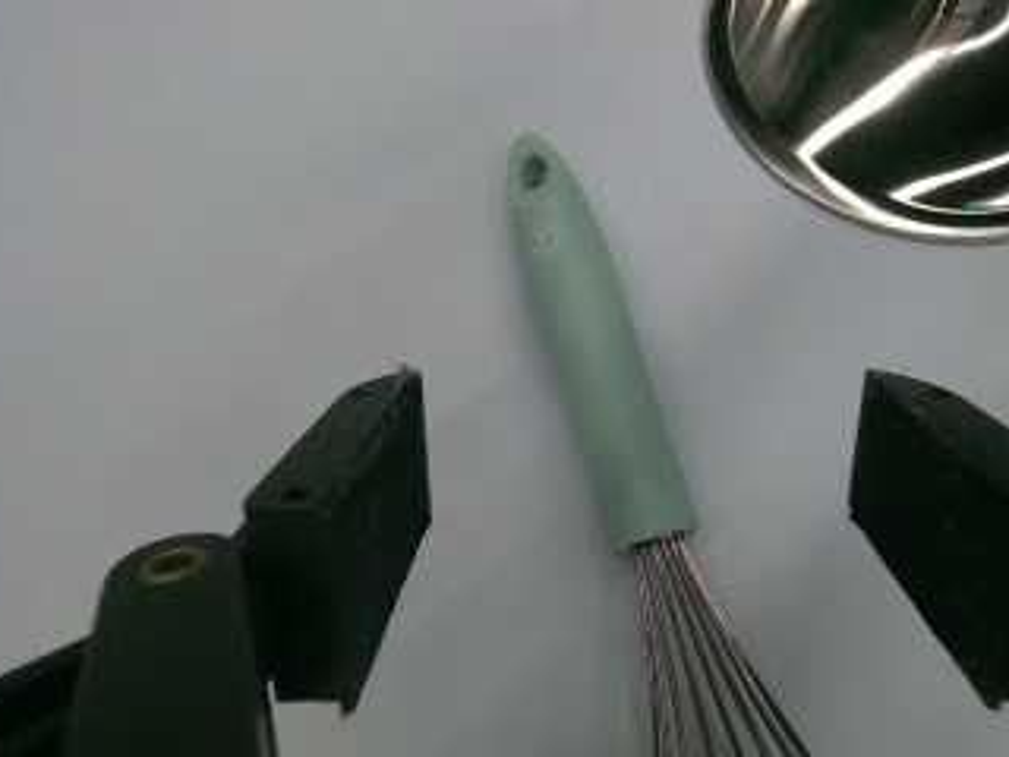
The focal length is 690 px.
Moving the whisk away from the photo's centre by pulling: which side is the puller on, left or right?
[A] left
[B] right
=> B
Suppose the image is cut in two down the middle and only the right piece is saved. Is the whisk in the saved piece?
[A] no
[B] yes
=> B
